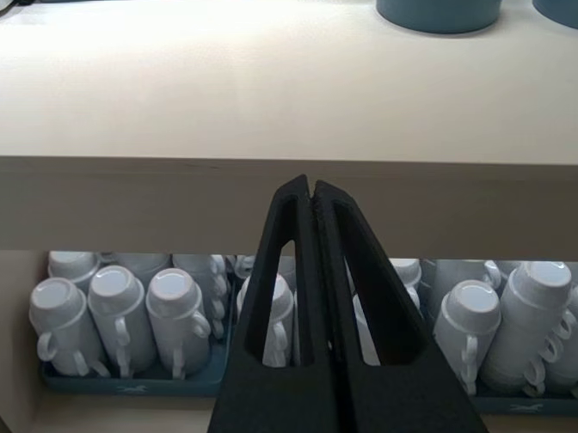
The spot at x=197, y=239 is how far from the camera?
In this image, the depth of the spot at x=197, y=239 is roughly 434mm.
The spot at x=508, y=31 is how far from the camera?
In this image, the depth of the spot at x=508, y=31 is roughly 534mm.
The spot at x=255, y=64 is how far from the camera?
In this image, the depth of the spot at x=255, y=64 is roughly 480mm.
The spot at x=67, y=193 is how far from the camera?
In this image, the depth of the spot at x=67, y=193 is roughly 404mm.
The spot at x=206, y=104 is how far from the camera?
In this image, the depth of the spot at x=206, y=104 is roughly 433mm.
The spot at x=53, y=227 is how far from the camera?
In this image, the depth of the spot at x=53, y=227 is roughly 430mm.
